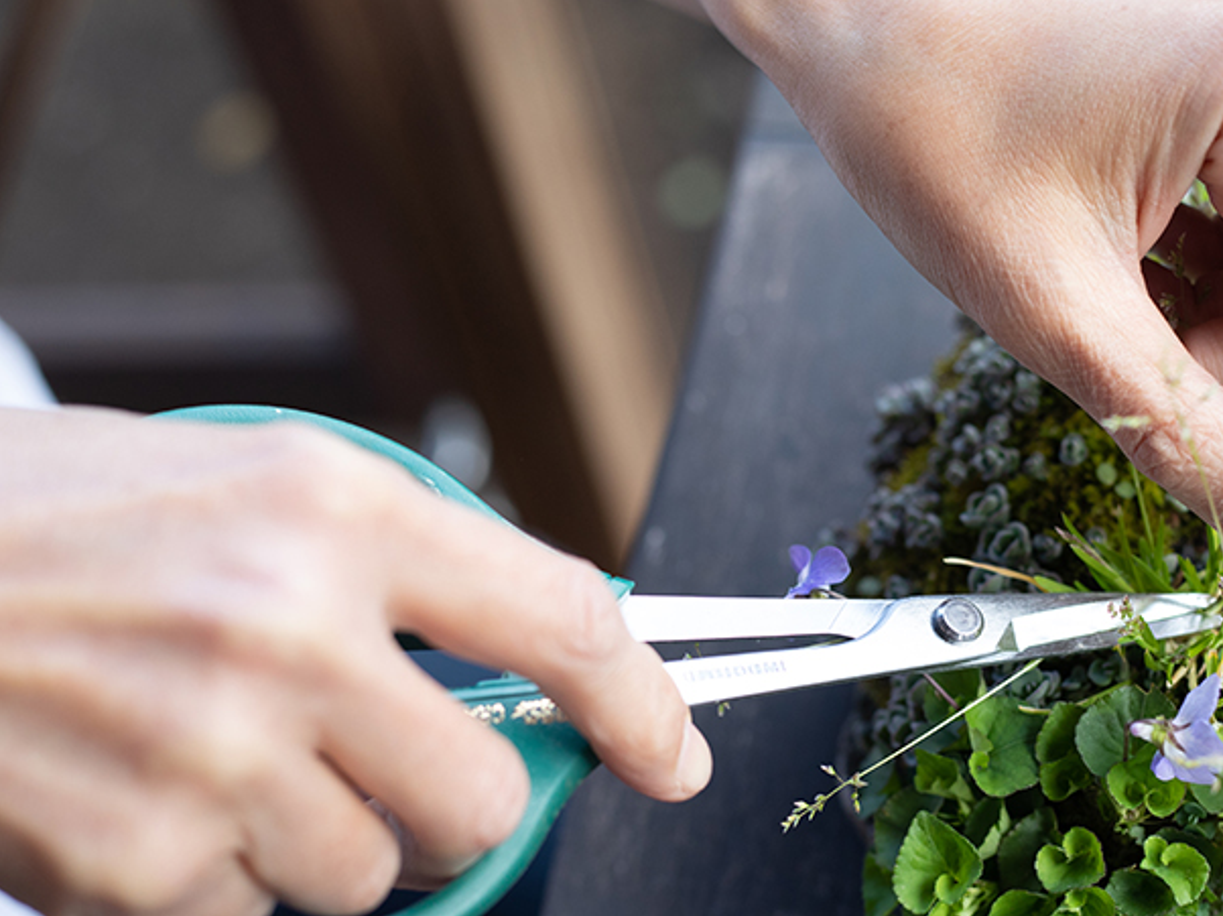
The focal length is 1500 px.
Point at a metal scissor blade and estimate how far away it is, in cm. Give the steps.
Position in the image: (935, 638)
Opposite edges: (671, 675), (1211, 602)
Span in pixels = √((1211 − 671)² + (675 − 602)²) = 545 px
True span ≈ 8.6 cm
Depth = focal length × true span / span in pixels = 1500 × 8.6 / 545 = 23.7 cm
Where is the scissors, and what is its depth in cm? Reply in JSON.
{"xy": [701, 683], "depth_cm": 23.0}
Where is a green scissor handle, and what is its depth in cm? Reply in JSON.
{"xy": [470, 886], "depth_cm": 21.3}
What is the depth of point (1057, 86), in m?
0.237
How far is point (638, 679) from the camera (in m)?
0.207
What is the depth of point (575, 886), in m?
0.304
